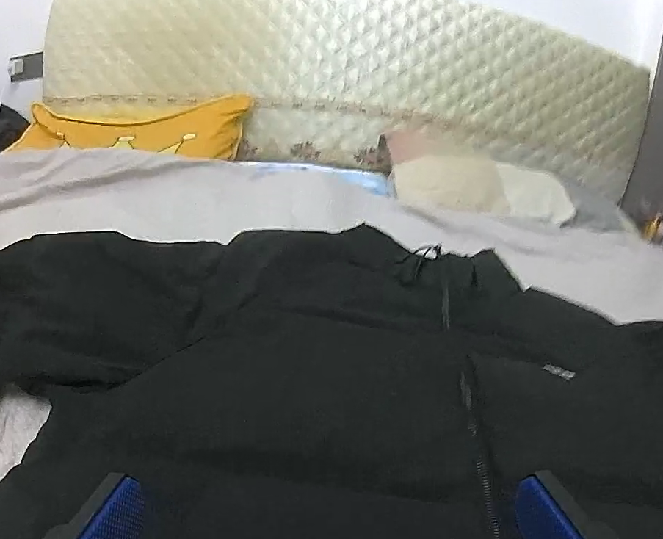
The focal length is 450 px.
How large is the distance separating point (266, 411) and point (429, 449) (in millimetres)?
104

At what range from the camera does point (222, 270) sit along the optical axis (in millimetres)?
404

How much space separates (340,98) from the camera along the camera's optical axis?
110.1 centimetres

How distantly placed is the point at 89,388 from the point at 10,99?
4.576 feet

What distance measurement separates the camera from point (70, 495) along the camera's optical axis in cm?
19.7

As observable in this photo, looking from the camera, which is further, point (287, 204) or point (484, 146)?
point (484, 146)

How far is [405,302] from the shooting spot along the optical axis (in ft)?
1.376

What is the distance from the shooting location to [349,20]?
1.024 m

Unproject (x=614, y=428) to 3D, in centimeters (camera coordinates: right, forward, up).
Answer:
(21.7, 27.8, -11.2)

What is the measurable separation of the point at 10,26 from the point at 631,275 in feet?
5.880

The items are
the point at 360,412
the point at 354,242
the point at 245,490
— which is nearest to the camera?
the point at 245,490

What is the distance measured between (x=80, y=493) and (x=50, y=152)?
84.0 cm

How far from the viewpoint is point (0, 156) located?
739 mm

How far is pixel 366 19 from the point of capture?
1022 mm

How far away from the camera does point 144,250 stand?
376 millimetres

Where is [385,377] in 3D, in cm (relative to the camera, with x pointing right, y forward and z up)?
(3.9, 31.3, -7.6)

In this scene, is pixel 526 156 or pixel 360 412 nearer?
pixel 360 412
